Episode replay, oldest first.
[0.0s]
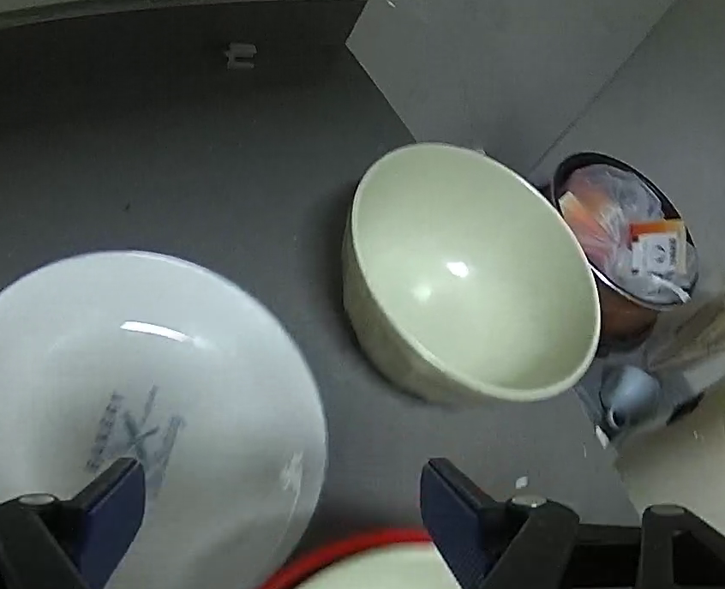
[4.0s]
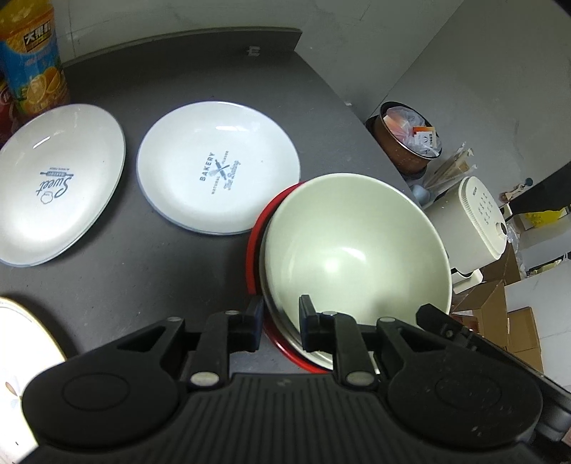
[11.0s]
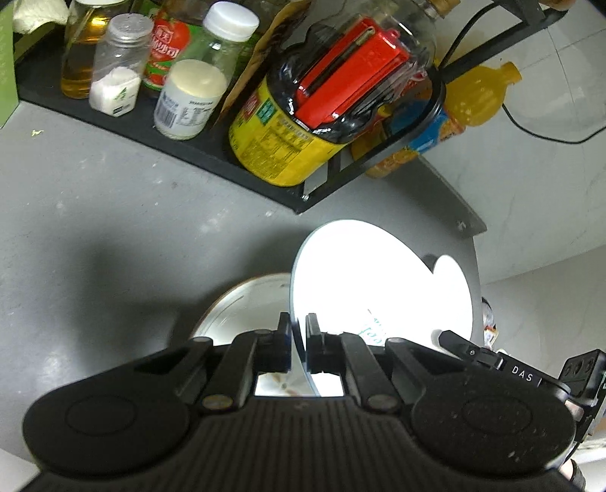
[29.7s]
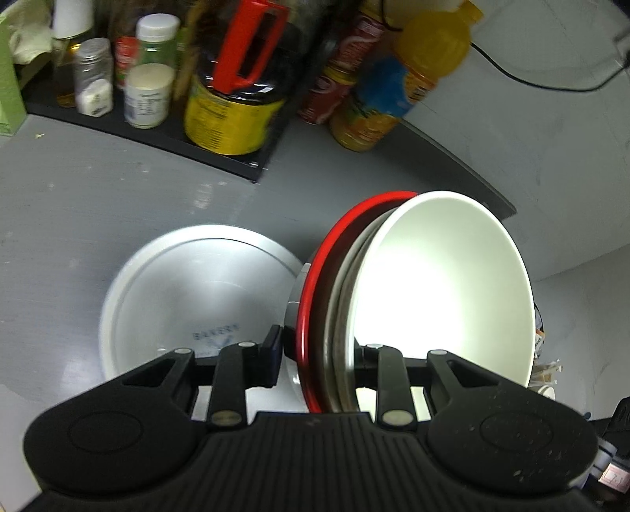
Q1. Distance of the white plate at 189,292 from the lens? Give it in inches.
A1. 9

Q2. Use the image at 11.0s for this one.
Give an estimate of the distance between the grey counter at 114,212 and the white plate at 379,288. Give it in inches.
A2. 9

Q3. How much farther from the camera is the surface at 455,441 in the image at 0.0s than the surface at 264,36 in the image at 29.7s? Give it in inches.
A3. 6

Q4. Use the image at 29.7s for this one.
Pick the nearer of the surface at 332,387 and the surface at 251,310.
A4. surface at 332,387

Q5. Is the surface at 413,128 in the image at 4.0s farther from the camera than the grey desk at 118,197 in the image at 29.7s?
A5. yes

